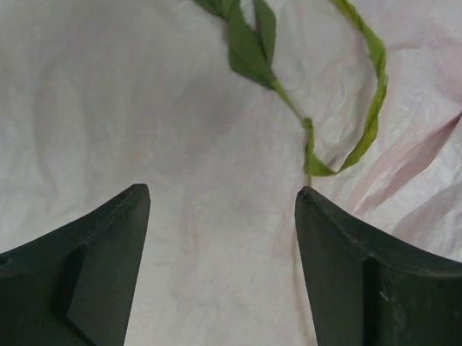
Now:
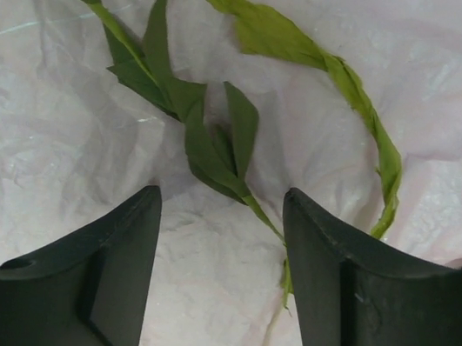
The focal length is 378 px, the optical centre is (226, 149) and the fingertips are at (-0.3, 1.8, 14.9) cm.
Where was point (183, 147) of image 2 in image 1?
[224, 41]
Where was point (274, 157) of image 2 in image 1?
[290, 50]
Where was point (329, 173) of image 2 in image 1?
[331, 62]
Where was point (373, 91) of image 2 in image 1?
[353, 0]
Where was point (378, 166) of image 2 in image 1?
[369, 54]
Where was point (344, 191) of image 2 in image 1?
[344, 76]
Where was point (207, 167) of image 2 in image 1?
[245, 55]
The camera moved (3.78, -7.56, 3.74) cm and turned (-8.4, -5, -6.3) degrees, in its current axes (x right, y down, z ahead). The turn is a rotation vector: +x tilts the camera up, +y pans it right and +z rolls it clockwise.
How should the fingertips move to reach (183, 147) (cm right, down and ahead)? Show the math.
In image 1: (224, 41)
Lens distortion: small
Without the rotation = (224, 41) rotated by (8.4, 5, 6.3) degrees = (274, -20)
Shift in y = -20 - 147 = -167 px
Pixels from centre = -20 - 149 = -169 px
Depth = (focal length * move down - pixels from centre * move ahead) / shift = (378 * (-7.56) - (-169) * 3.74) / (-167) = (-2857.68 - (-632.06)) / (-167) = -2225.62 / (-167) = 13.3 cm
Right of the camera = (x - centre x) * depth / focal length = (183 - 226) * 13.3 / 378 = -1.5 cm
Down from the camera = (y - centre y) * depth / focal length = (147 - 149) * 13.3 / 378 = -0.1 cm
Offset = (right, down, depth) - fingertips = (-1.5, -0.1, 13.3) - (-0.3, 1.8, 14.9) = (-1.2, -1.9, -1.6) cm
Between the fingers? no
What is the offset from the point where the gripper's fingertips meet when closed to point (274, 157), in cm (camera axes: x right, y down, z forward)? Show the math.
In image 1: (290, 50)
Lens distortion: small
Without the rotation = (290, 50) rotated by (8.4, 5, 6.3) degrees = (343, -4)
Shift in y = -4 - 157 = -161 px
Pixels from centre = -4 - 149 = -153 px
Depth = (focal length * move down - pixels from centre * move ahead) / shift = (378 * (-7.56) - (-153) * 3.74) / (-161) = (-2857.68 - (-572.22)) / (-161) = -2285.46 / (-161) = 14.2 cm
Right of the camera = (x - centre x) * depth / focal length = (274 - 226) * 14.2 / 378 = 1.8 cm
Down from the camera = (y - centre y) * depth / focal length = (157 - 149) * 14.2 / 378 = 0.3 cm
Offset = (right, down, depth) - fingertips = (1.8, 0.3, 14.2) - (-0.3, 1.8, 14.9) = (2.1, -1.5, -0.7) cm
Between the fingers? maybe
